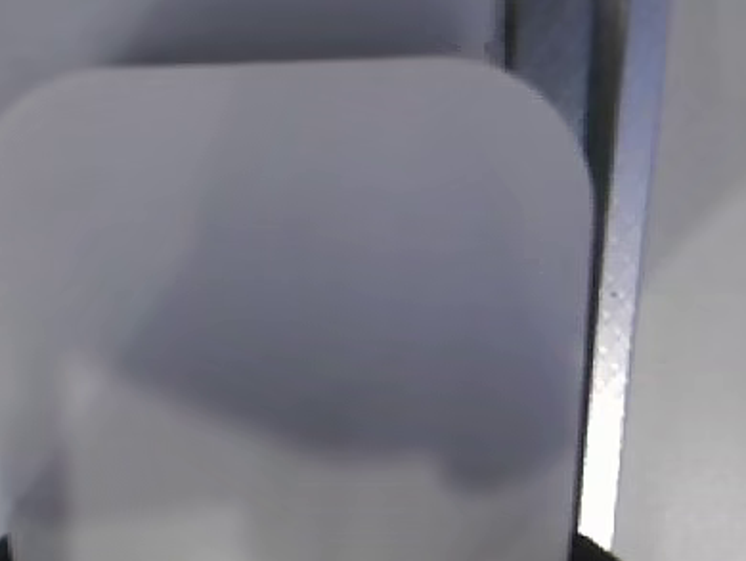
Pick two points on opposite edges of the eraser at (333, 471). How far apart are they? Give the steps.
Actual span ≈ 6.1 cm
Opposite edges: (6, 471), (572, 471)
Span in the image = 572 − 6 = 566 px
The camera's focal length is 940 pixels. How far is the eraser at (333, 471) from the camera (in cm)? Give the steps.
Depth = focal length × actual span / span in the image = 940 × 6.1 / 566 = 10.1 cm
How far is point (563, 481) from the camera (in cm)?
10.2
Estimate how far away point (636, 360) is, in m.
0.135
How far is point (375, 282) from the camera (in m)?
0.095
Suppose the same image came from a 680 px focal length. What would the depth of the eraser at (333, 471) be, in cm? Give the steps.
Depth = focal length × actual span / span in the image = 680 × 6.1 / 566 = 7.3 cm
